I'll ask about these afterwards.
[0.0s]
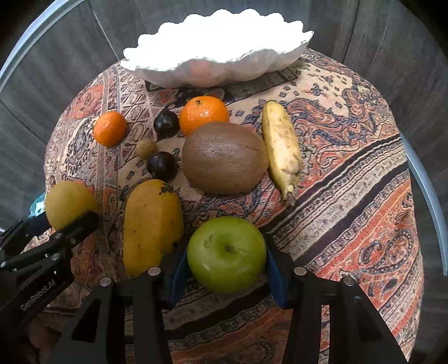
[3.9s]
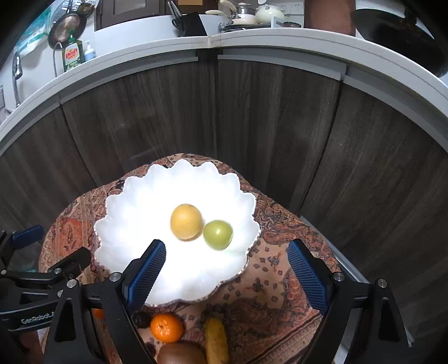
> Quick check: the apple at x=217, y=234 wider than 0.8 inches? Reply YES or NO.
YES.
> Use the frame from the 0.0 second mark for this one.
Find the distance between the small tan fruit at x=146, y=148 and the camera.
6.0 inches.
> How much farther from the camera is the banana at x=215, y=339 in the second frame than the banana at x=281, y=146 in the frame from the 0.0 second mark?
1.5 inches.
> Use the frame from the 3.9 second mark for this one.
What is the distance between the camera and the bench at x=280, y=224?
12.4 inches.
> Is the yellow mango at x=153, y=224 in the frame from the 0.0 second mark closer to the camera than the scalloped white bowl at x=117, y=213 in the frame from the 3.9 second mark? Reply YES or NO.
YES.
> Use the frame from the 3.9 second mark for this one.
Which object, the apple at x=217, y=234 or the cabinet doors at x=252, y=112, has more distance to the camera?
The cabinet doors.
